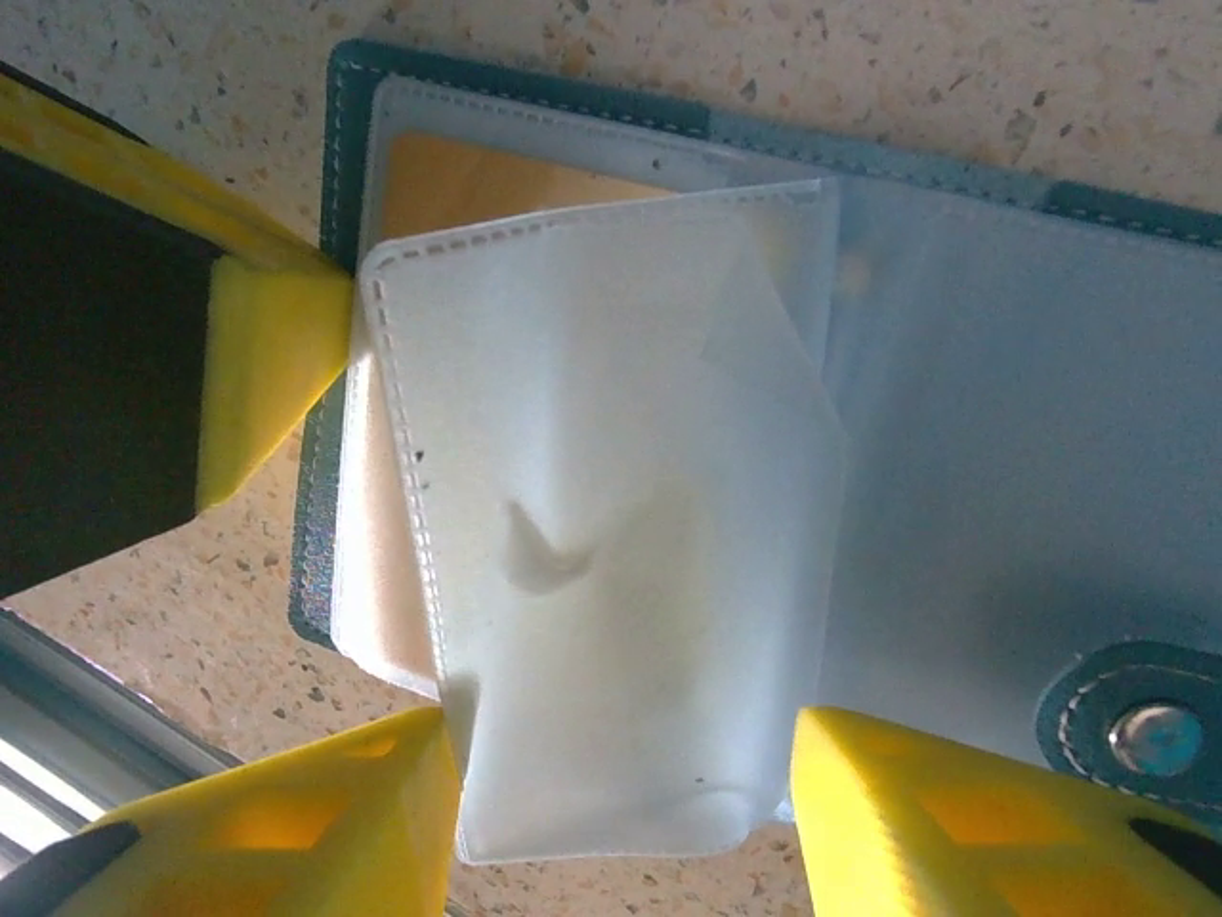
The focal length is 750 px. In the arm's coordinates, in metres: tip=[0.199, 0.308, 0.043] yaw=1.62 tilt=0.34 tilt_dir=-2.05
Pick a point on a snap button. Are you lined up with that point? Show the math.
Snap button: at (1152, 732)
Where the gripper would land: (658, 672)
Offset right in the picture: about 0.065 m
Offset up in the picture: about -0.002 m
Picture right, in the arm's axes = (cos(yaw), sin(yaw)) = (cos(1.62), sin(1.62)) = (-0.049, 0.999)
Picture up, in the arm's axes = (-sin(yaw), cos(yaw)) = (-0.999, -0.049)
Move = offset right * picture right + offset up * picture up = 0.065 * (-0.049, 0.999) + (-0.002) * (-0.999, -0.049) = (-0.001, 0.065) m
Goal = tip + move = (0.199, 0.308) + (-0.001, 0.065) = (0.198, 0.373) m
Length of the move = sqrt((-0.001)^2 + 0.065^2) = 0.065 m
Lined up (within 0.02 m)? 0.065 >= 0.02, so no
